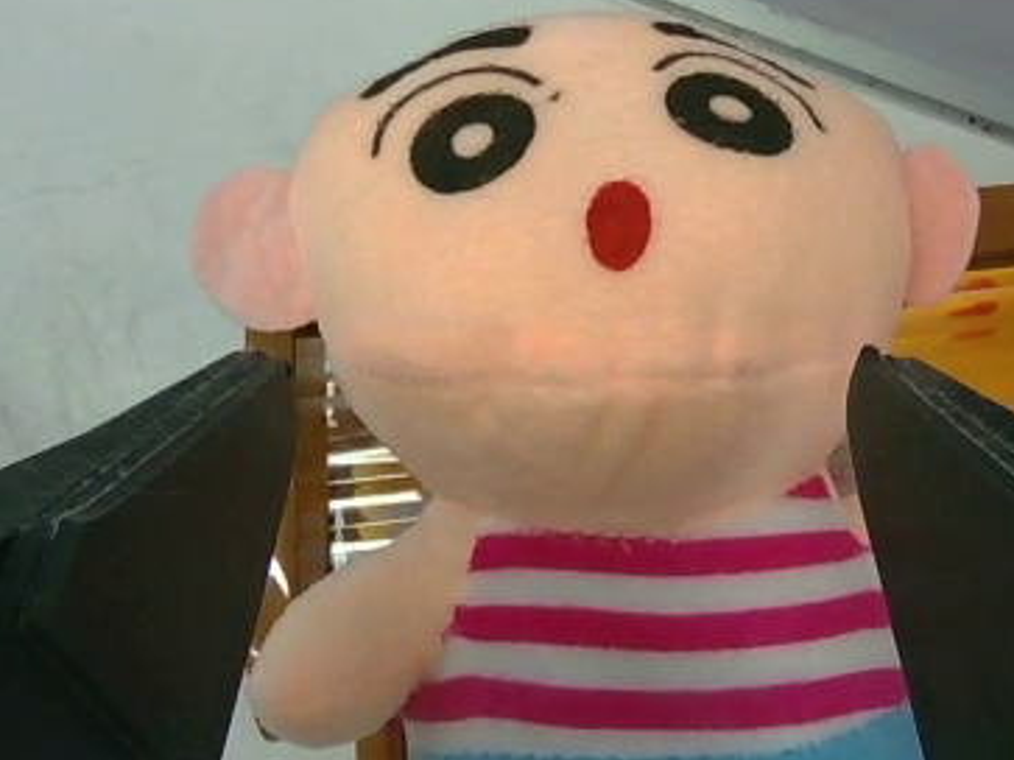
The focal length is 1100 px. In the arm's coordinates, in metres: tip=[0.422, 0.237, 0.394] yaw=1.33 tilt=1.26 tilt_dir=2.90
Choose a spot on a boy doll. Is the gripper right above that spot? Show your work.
Boy doll: at (621, 258)
Spot straight below the gripper: (551, 388)
Gap right in the image ~ 0.011 m
Gap up in the image ~ 0.019 m
Image right, in the arm's axes = (cos(yaw), sin(yaw)) = (cos(1.33), sin(1.33)) = (0.238, 0.971)
Image up, in the arm's axes = (-sin(yaw), cos(yaw)) = (-0.971, 0.238)
Move = gap right * image right + gap up * image up = 0.011 * (0.238, 0.971) + 0.019 * (-0.971, 0.238) = (-0.016, 0.015) m
Target = tip + move = (0.422, 0.237) + (-0.016, 0.015) = (0.406, 0.252) m
Length of the move = sqrt((-0.016)**2 + 0.015**2) = 0.022 m
Lined up (within 0.02 m)? 0.022 >= 0.02, so no
